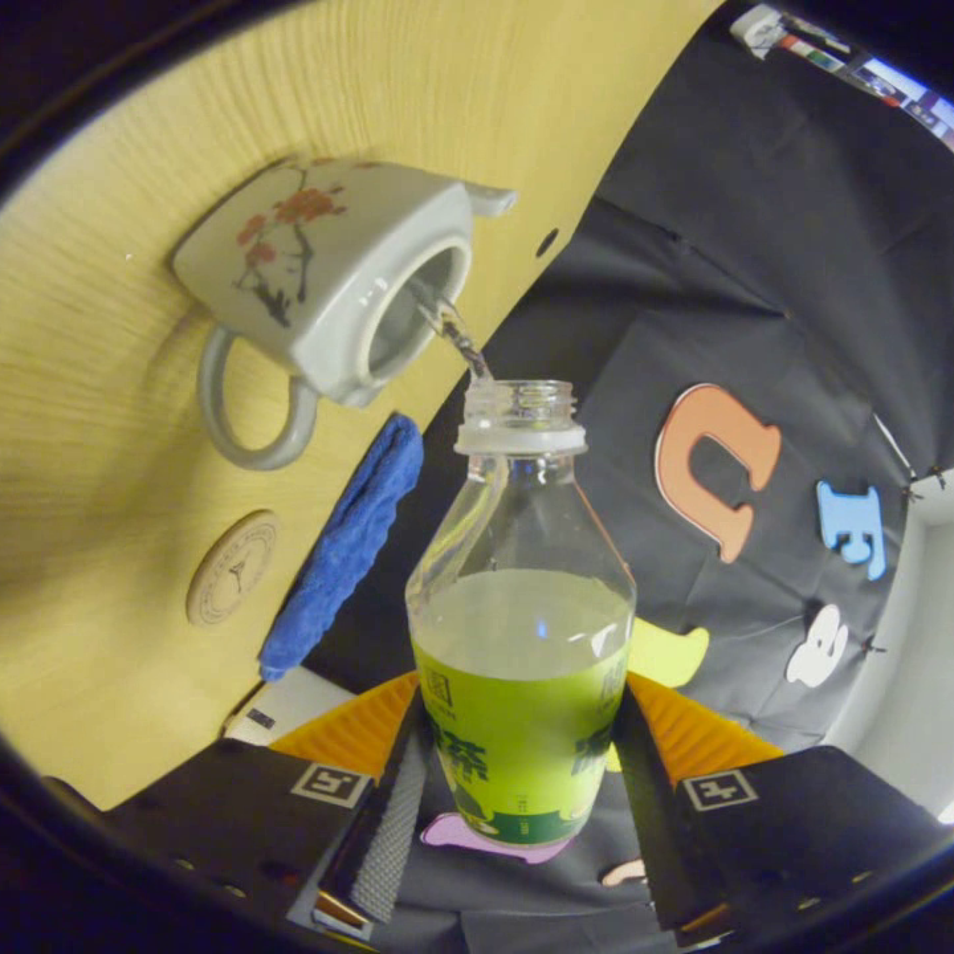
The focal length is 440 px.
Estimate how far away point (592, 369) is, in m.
0.683
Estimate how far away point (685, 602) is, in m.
0.743
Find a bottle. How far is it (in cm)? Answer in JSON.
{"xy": [520, 591], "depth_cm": 9.4}
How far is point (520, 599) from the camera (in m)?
0.093
